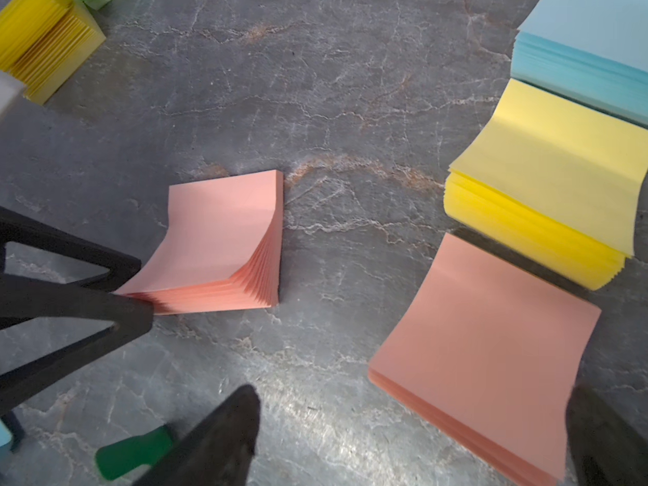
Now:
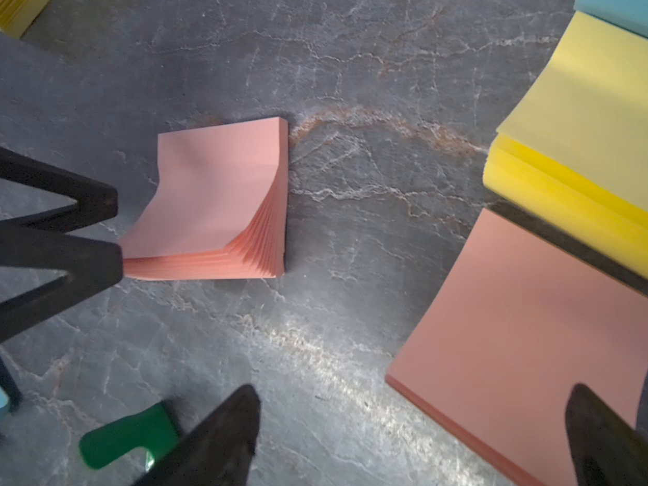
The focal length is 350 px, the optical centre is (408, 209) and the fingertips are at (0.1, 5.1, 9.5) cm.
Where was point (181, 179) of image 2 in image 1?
[189, 223]
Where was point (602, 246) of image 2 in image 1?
[541, 259]
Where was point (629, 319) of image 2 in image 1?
[565, 317]
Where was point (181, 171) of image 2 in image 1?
[189, 216]
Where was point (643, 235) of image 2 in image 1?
[568, 247]
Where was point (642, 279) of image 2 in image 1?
[574, 283]
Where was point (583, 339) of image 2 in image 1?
[531, 335]
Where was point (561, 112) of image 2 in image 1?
[502, 154]
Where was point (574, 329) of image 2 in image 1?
[523, 328]
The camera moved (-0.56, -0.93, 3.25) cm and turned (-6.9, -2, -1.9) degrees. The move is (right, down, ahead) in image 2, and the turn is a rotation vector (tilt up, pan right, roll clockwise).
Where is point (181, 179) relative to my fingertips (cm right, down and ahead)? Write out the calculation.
Same point in image 1: (189, 223)
Lens distortion: small
Corrected for the turn = (189, 223) rotated by (6.9, 2, 1.9) degrees = (205, 174)
Disparity in x = 205 - 181 = 24 px
Pixels from centre = 205 - 408 = -203 px
Depth = (focal length · move right - pixels from centre · move ahead) / disparity = (350 · (-0.56) - (-203) · 3.25) / 24 = (-196 - (-659.75)) / 24 = 463.75 / 24 = 19.3 cm
Right of the camera = (x - centre x) · depth / focal length = (181 - 408) · 19.3 / 350 = -12.5 cm
Down from the camera = (y - centre y) · depth / focal length = (179 - 209) · 19.3 / 350 = -1.7 cm
From the fingertips = (right, down, depth) - fingertips = (-12.5, -1.7, 19.3) - (0.1, 5.1, 9.5) = (-12.6, -6.8, 9.8) cm
Between the fingers? no
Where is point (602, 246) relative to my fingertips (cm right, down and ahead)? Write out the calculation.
Same point in image 1: (541, 259)
Lens distortion: small
Corrected for the turn = (541, 259) rotated by (6.9, 2, 1.9) degrees = (553, 221)
Disparity in x = 553 - 602 = -49 px
Pixels from centre = 553 - 408 = 145 px
Depth = (focal length · move right - pixels from centre · move ahead) / disparity = (350 · (-0.56) - 145 · 3.25) / (-49) = (-196 - 471.25) / (-49) = -667.25 / (-49) = 13.6 cm
Right of the camera = (x - centre x) · depth / focal length = (602 - 408) · 13.6 / 350 = 7.5 cm
Down from the camera = (y - centre y) · depth / focal length = (246 - 209) · 13.6 / 350 = 1.4 cm
From the fingertips = (right, down, depth) - fingertips = (7.5, 1.4, 13.6) - (0.1, 5.1, 9.5) = (7.4, -3.7, 4.1) cm
Between the fingers? no
